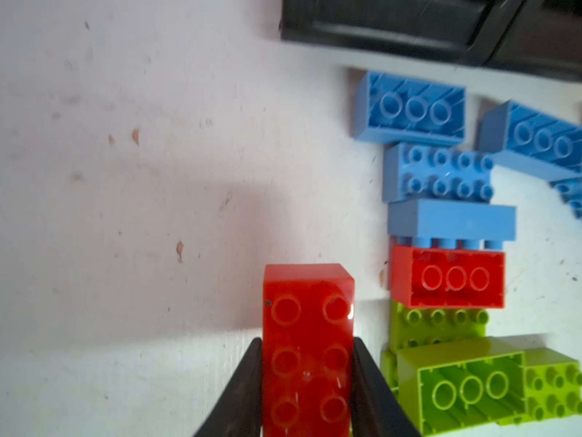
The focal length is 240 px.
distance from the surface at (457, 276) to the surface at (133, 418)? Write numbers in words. Nineteen centimetres.
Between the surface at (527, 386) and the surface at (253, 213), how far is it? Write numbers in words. Twenty centimetres.
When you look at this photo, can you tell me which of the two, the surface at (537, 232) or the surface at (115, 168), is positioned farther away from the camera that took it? The surface at (537, 232).
